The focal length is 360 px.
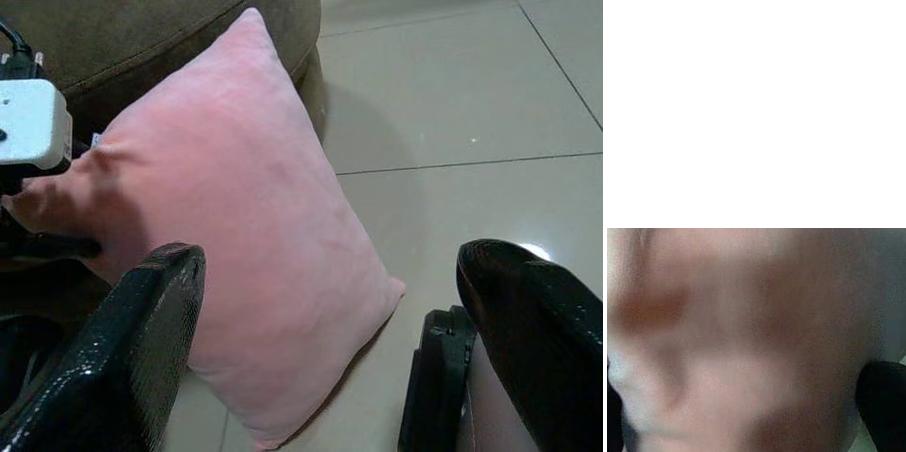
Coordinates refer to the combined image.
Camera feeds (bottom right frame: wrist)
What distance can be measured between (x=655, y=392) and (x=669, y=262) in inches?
1.06

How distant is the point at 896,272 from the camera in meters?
0.101

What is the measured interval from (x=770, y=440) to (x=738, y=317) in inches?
1.13

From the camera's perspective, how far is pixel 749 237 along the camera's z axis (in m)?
0.072

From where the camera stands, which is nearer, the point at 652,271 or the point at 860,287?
the point at 652,271

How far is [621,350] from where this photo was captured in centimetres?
7.1

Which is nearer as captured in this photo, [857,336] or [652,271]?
[652,271]

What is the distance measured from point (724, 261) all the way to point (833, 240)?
27 millimetres

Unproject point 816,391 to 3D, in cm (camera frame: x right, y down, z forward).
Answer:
(1.4, 1.2, 8.7)

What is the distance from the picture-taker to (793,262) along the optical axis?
0.251 feet

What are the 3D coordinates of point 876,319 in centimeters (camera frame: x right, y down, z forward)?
(3.1, -0.5, 9.8)

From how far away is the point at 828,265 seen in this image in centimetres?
8.2

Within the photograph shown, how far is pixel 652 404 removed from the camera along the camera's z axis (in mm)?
74

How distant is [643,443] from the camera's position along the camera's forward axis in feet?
0.261

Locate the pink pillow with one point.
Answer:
(728, 311)

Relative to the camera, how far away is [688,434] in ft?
0.247
